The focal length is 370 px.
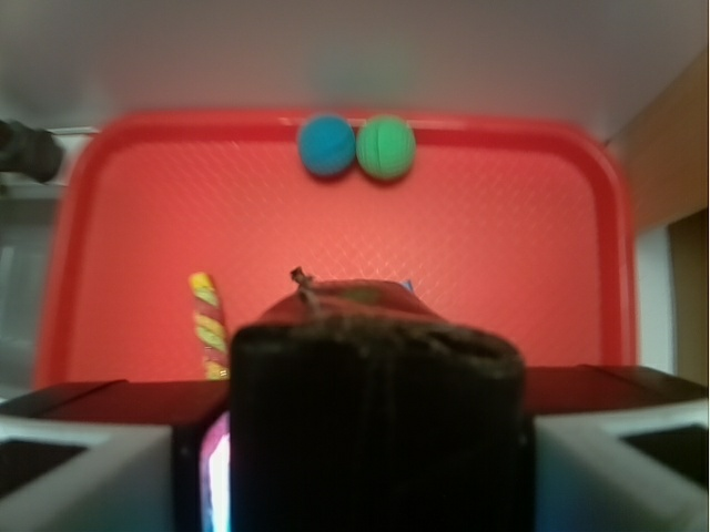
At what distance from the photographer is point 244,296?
0.870 ft

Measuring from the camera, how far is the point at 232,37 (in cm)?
22.8

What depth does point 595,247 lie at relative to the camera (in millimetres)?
262

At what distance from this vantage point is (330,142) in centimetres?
26.1

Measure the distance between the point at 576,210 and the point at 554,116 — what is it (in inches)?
2.84

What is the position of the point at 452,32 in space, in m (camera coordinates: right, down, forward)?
(0.071, -0.147, 0.216)

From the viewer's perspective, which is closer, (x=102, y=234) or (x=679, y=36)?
(x=679, y=36)

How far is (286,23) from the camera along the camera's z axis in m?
0.219

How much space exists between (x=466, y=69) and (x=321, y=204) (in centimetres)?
13.6

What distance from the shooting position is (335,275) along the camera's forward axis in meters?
0.265

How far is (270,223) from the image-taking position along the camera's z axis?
0.274 m

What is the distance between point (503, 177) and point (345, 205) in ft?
0.397

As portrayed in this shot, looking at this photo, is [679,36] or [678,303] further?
[678,303]

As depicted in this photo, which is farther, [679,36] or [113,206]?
[113,206]

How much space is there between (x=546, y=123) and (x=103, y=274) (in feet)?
1.165

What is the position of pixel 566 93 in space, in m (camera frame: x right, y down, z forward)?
(0.162, -0.126, 0.245)

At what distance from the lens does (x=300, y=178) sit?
0.913 ft

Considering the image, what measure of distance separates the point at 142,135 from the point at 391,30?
0.671 ft

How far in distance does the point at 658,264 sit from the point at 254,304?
0.998 feet

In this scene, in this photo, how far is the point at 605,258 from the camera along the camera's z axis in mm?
257

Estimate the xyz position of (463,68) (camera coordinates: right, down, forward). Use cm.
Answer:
(8.5, -13.7, 23.9)
